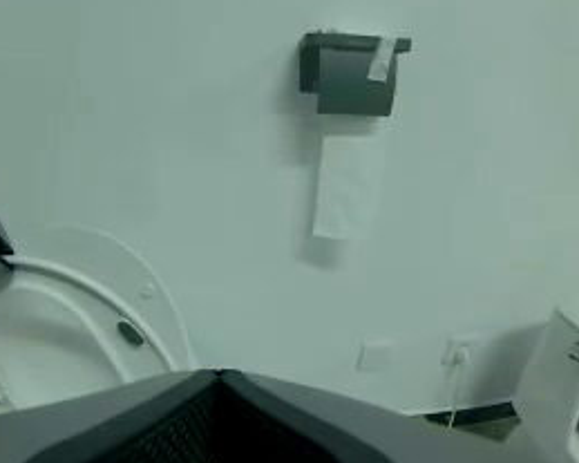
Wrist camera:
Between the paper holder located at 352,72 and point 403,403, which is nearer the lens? Should be the paper holder located at 352,72.
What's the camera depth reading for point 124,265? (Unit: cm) I'd estimate 44.6 centimetres.
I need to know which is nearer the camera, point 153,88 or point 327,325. Looks like point 153,88.
